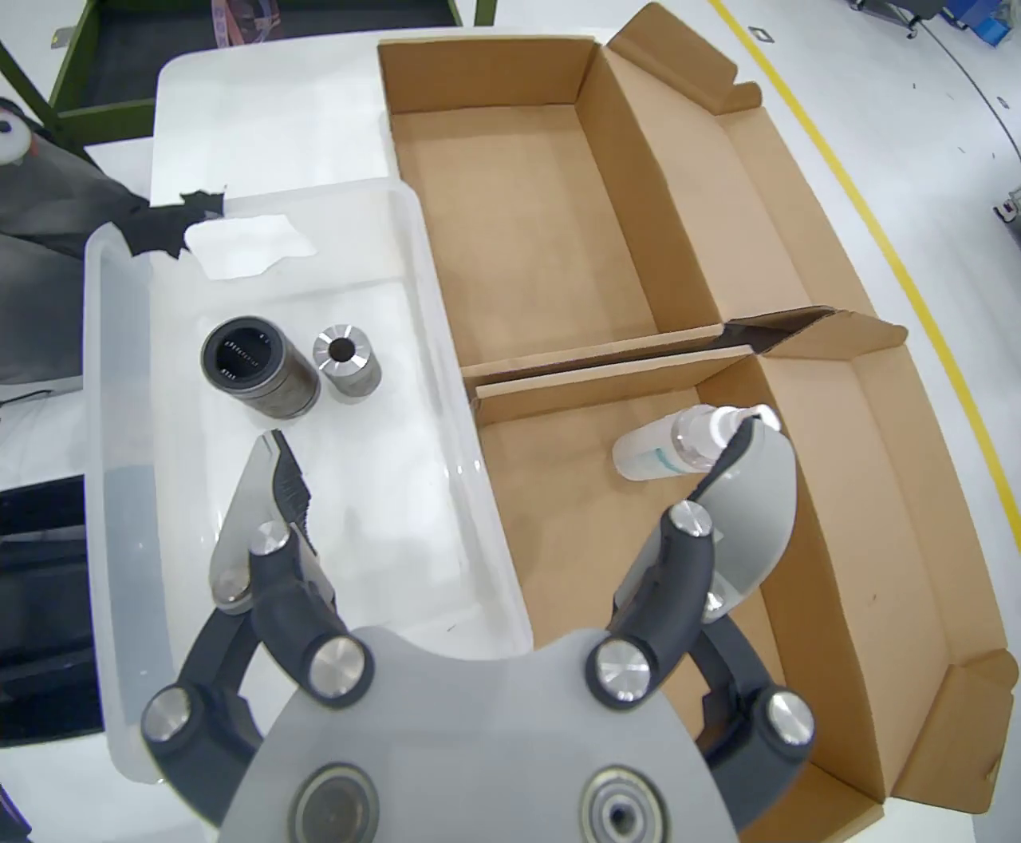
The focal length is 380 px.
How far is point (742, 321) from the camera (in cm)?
27.7
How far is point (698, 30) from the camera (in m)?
1.542
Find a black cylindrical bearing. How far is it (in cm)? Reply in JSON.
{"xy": [250, 358], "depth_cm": 26.4}
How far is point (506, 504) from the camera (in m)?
0.291
